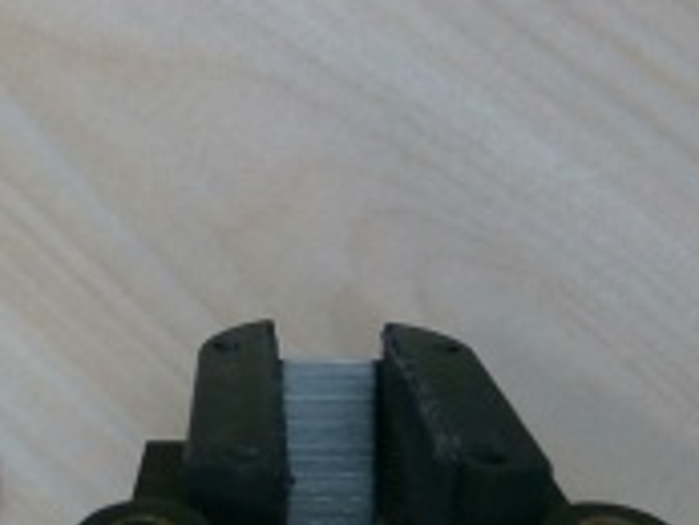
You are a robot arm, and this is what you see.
Estimate how far from the lens point (x=511, y=82) is.
Answer: 153 millimeters
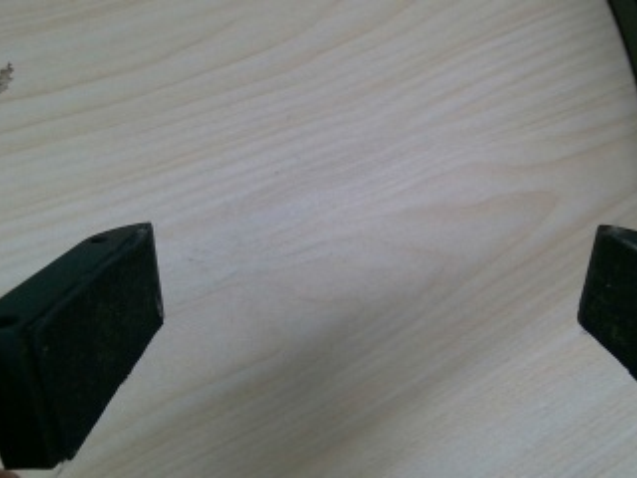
Estimate how far from the lens point (x=86, y=156) is.
Answer: 176 millimeters
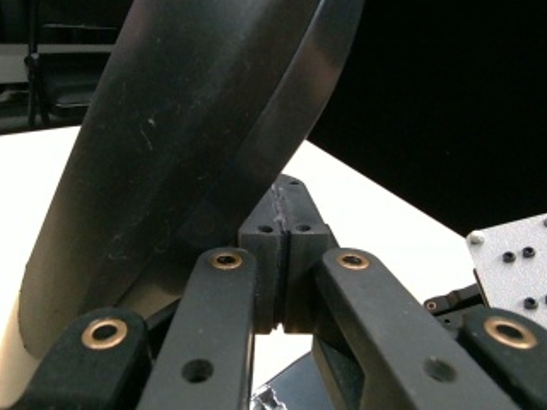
Estimate how far from the lens point (x=233, y=289) is.
Answer: 67 millimeters
